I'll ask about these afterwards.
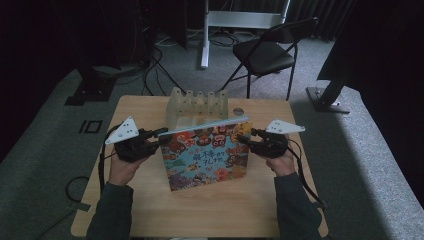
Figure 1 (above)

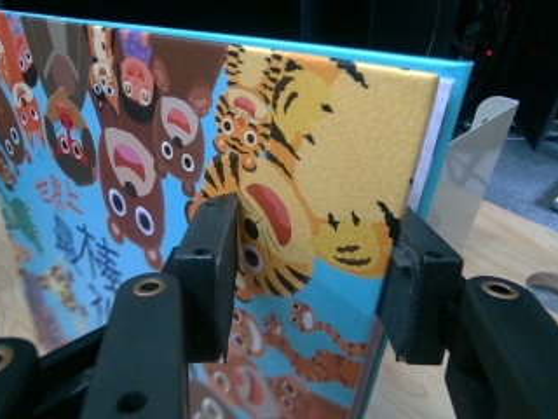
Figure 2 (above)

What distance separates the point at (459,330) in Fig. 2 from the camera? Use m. 0.072 m
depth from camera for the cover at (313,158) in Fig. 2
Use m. 0.087 m
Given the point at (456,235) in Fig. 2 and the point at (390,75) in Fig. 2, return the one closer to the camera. the point at (390,75) in Fig. 2
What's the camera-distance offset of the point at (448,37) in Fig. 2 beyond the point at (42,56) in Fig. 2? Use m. 1.217 m
